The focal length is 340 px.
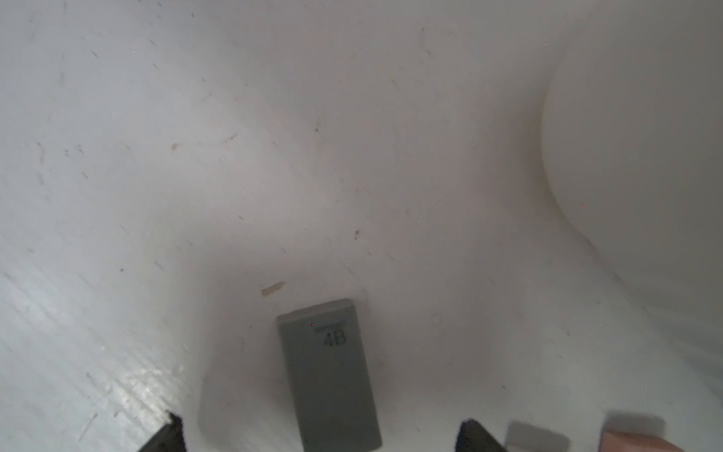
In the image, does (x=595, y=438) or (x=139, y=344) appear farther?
(x=595, y=438)

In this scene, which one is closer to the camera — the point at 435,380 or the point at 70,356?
the point at 70,356

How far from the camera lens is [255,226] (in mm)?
104

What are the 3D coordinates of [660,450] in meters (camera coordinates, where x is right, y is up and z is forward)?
(0.101, -0.073, 0.128)

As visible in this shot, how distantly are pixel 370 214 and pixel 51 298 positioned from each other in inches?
3.94

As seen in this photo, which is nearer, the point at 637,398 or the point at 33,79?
the point at 33,79

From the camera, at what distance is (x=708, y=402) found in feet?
0.473

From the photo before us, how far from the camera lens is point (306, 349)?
9.9cm

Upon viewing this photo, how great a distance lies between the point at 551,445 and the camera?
0.422 ft

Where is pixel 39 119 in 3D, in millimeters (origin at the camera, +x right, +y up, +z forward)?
(-94, 29, 88)

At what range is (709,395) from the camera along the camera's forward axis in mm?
143

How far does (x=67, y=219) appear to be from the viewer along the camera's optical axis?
89 mm

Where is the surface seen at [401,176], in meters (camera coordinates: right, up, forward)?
(0.012, 0.015, 0.116)

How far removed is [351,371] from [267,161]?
2.62 inches

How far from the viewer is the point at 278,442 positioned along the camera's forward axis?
0.105m

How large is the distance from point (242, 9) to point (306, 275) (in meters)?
0.080

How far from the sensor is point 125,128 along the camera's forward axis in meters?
0.094

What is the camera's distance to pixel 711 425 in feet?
0.475

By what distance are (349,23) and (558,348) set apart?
0.127 meters

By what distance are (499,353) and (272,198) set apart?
0.093 metres
